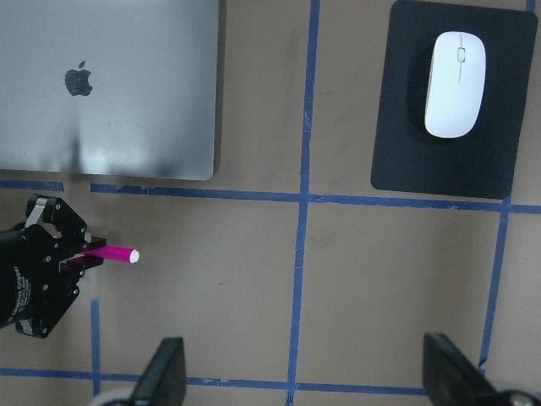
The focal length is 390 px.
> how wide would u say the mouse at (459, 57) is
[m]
Width-wise, the mouse at (459, 57) comes in at 0.060 metres.
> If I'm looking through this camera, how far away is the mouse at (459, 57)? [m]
The mouse at (459, 57) is at a depth of 0.415 metres.
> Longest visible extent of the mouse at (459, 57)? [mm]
At full length, the mouse at (459, 57) measures close to 113 millimetres.
